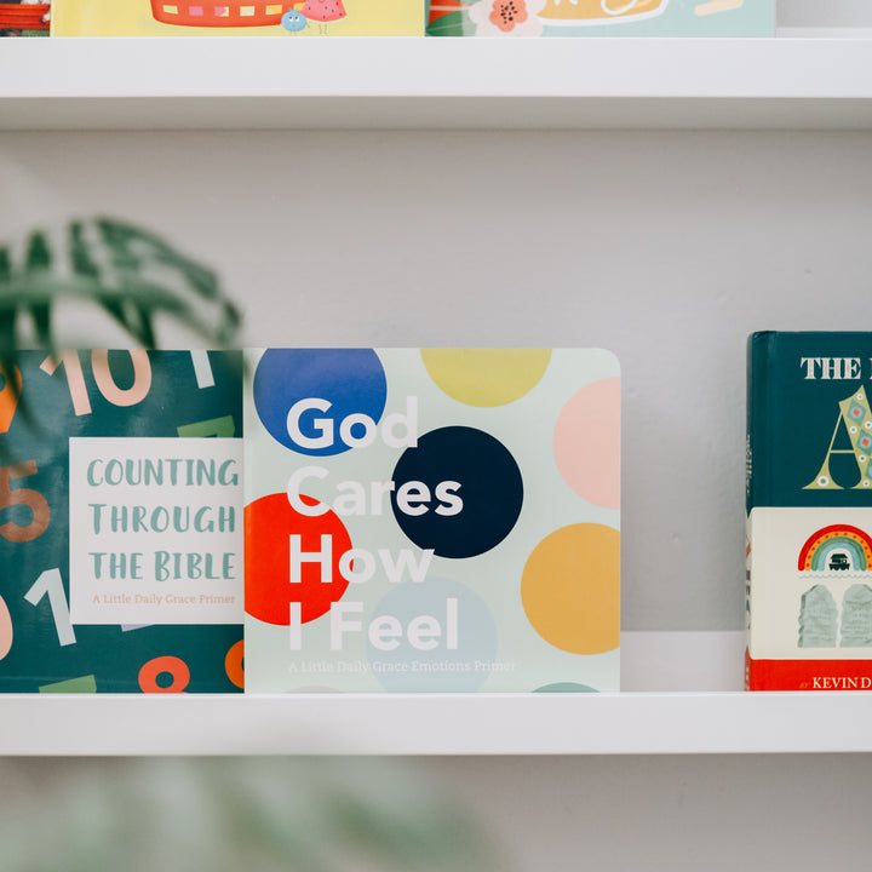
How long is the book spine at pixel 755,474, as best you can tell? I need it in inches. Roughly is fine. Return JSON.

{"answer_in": 8}

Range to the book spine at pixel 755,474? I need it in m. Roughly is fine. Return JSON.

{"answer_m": 0.70}

